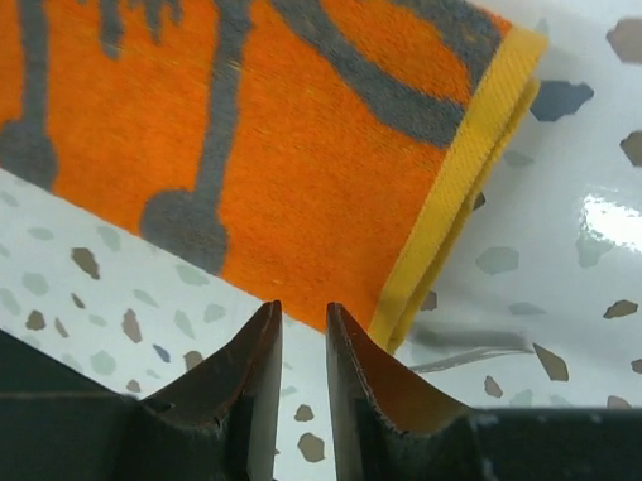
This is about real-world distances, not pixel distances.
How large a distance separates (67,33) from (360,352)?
166mm

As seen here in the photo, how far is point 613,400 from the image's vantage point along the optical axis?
17.9 centimetres

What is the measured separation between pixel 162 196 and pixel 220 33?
6.7 cm

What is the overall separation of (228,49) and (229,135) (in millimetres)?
28

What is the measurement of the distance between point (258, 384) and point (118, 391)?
231 millimetres

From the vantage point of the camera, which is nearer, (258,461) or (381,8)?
(258,461)

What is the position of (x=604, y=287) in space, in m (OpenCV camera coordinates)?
(0.094, 0.016, 0.166)

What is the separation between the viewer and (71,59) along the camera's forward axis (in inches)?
7.40

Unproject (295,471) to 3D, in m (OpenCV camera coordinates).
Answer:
(-0.013, 0.120, 0.252)

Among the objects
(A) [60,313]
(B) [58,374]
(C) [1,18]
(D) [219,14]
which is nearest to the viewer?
(D) [219,14]

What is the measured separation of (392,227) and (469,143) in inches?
1.44

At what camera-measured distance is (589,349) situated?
175mm

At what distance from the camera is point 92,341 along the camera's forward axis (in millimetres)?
271

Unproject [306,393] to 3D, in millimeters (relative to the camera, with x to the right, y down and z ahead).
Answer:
(-7, 71, 230)

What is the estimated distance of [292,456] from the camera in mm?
249

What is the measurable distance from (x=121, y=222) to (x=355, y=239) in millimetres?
102

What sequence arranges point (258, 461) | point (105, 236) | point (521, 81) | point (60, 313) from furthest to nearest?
1. point (60, 313)
2. point (105, 236)
3. point (521, 81)
4. point (258, 461)

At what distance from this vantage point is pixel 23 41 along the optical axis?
19.2cm

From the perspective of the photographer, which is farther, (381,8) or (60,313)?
(60,313)

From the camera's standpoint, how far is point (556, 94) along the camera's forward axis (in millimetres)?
150

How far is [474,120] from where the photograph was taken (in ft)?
0.44

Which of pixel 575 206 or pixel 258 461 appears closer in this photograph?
pixel 258 461

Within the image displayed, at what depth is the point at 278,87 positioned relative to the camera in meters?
0.16
